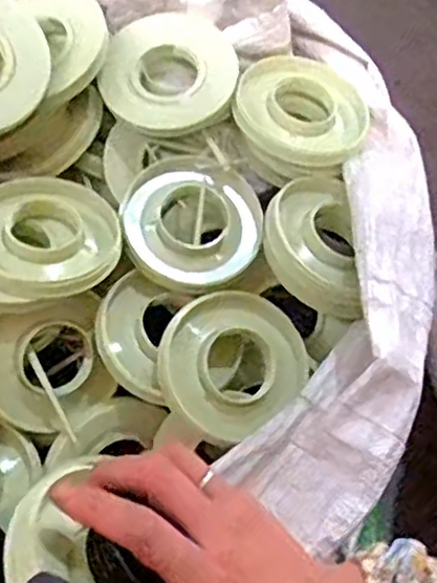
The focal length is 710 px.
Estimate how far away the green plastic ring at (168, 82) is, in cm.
67.4
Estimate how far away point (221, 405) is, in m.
0.60
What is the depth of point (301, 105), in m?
0.69
